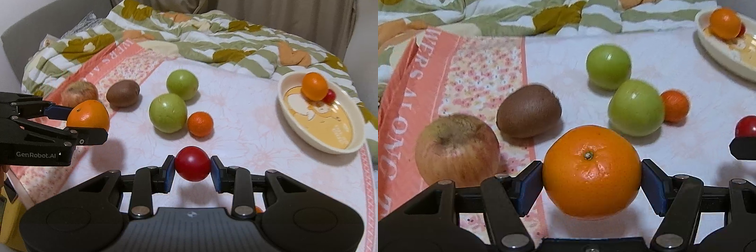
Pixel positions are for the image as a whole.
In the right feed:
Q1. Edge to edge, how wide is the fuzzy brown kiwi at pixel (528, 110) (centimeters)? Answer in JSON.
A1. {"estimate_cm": 6.4}

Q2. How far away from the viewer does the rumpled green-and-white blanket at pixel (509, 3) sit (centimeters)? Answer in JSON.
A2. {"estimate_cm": 80.0}

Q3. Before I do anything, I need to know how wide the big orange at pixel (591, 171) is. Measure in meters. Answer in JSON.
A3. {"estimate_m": 0.054}

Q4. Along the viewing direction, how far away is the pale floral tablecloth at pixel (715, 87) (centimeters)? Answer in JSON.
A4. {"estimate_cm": 32.9}

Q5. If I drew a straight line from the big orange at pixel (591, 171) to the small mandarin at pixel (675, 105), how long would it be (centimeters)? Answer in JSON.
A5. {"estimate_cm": 16.3}

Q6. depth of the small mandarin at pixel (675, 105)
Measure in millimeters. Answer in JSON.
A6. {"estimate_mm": 263}

